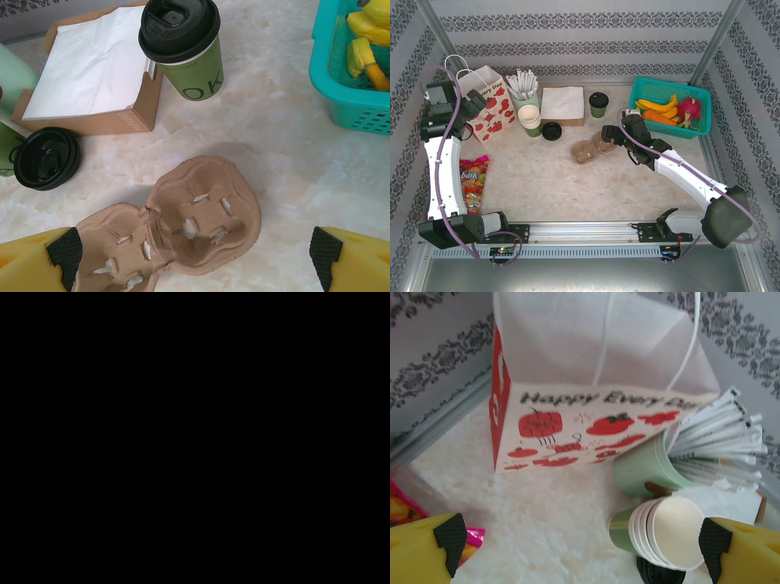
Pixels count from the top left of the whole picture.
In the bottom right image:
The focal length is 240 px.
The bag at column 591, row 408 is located 147 mm from the end effector's fingertips.
